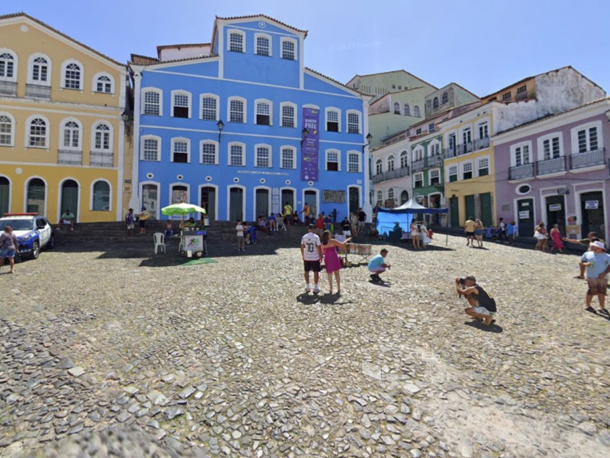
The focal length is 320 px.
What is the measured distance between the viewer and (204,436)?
2.83 meters

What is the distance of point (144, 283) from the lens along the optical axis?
805 centimetres

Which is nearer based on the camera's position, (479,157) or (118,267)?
(118,267)

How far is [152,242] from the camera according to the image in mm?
16110

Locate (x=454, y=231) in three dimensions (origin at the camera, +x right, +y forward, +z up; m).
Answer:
(11.55, 26.64, -0.18)

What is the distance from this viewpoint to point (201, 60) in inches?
900

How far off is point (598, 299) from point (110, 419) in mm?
9463

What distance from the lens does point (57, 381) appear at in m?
3.40

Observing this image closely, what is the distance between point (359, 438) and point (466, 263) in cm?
1089

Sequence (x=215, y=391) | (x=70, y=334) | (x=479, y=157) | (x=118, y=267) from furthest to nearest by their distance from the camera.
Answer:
1. (x=479, y=157)
2. (x=118, y=267)
3. (x=70, y=334)
4. (x=215, y=391)

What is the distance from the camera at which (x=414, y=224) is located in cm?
1693

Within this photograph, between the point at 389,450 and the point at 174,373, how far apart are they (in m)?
2.54

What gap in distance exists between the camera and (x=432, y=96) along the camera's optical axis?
3903 cm

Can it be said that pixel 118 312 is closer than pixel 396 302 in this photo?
Yes

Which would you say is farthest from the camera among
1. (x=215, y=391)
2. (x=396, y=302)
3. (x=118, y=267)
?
(x=118, y=267)

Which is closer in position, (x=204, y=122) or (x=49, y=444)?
(x=49, y=444)

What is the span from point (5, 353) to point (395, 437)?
16.4 ft

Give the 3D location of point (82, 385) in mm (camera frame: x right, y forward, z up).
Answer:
(-2566, 3374, -1798)

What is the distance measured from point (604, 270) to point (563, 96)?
89.2 ft

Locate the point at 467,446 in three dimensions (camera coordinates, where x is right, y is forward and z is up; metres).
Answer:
(1.43, 3.00, -1.94)

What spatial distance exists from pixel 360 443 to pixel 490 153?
28037mm

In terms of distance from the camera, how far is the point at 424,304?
7057 millimetres

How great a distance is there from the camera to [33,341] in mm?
4328
